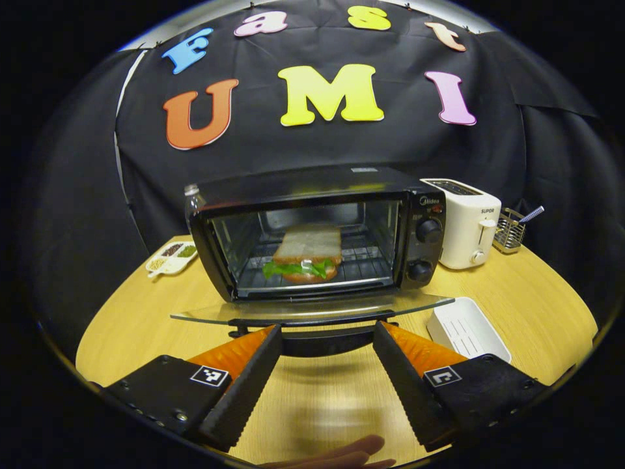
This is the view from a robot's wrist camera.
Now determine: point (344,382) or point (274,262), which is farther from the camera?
point (274,262)

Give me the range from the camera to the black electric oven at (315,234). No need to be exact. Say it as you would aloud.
thirty-four centimetres

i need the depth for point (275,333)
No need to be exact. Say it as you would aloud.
thirteen centimetres

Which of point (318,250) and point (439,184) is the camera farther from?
point (439,184)

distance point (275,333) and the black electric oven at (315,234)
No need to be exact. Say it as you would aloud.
twenty-three centimetres

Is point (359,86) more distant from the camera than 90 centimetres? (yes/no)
no

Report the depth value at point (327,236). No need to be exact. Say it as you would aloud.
thirty-three centimetres

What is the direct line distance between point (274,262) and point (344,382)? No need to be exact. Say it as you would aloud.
twenty-one centimetres

